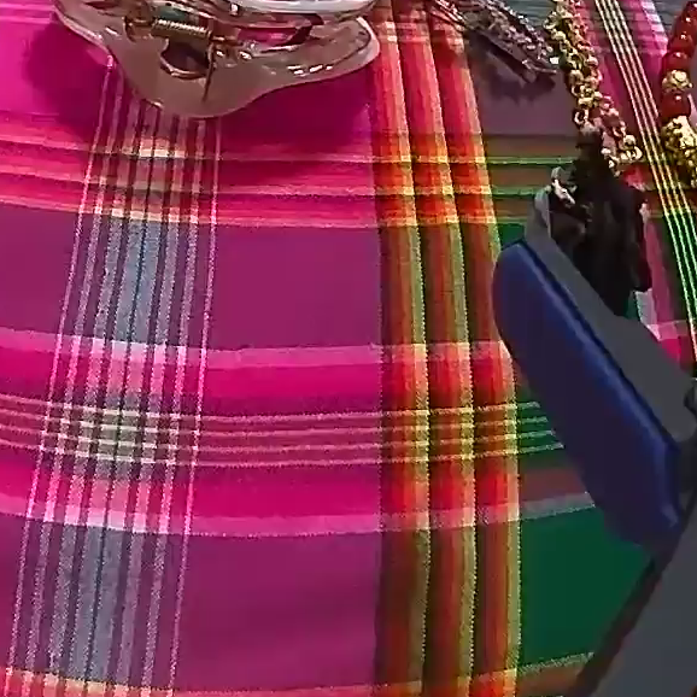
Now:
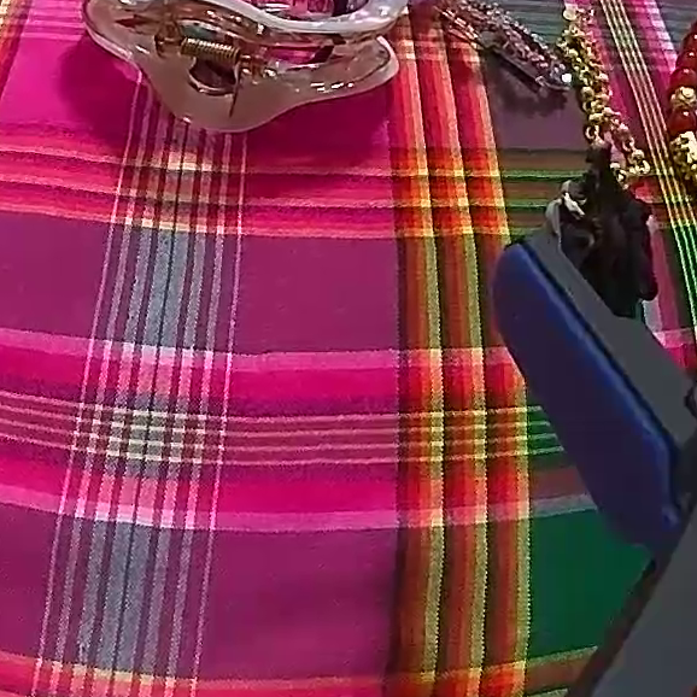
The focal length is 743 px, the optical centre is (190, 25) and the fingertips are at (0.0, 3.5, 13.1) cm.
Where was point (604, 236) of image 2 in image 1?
[596, 225]
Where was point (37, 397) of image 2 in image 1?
[4, 395]
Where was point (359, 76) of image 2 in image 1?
[338, 59]
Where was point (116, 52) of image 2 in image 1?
[86, 35]
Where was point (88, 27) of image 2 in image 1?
[57, 9]
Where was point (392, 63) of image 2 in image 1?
[372, 45]
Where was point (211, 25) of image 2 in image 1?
[184, 6]
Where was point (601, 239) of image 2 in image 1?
[592, 228]
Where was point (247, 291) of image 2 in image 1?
[222, 283]
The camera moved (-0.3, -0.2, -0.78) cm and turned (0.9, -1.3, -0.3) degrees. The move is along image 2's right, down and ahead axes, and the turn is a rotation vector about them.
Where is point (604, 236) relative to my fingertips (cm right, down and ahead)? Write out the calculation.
Match in image 1: (596, 225)
Lens distortion: too large to triangulate
Estimated depth ≈ 15.2 cm
Right of the camera ≈ 9.9 cm
Down from the camera ≈ 5.0 cm
From the fingertips = (right, down, depth) - fingertips = (9.9, 5.0, 15.2) - (0.0, 3.5, 13.1) = (9.9, 1.5, 2.1) cm
Between the fingers? no
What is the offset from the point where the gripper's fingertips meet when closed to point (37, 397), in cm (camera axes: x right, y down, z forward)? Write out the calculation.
Match in image 1: (4, 395)
Lens distortion: too large to triangulate
Estimated depth ≈ 15.0 cm
Right of the camera ≈ -3.4 cm
Down from the camera ≈ 8.4 cm
From the fingertips = (right, down, depth) - fingertips = (-3.4, 8.4, 15.0) - (0.0, 3.5, 13.1) = (-3.4, 4.9, 1.9) cm
Between the fingers? no
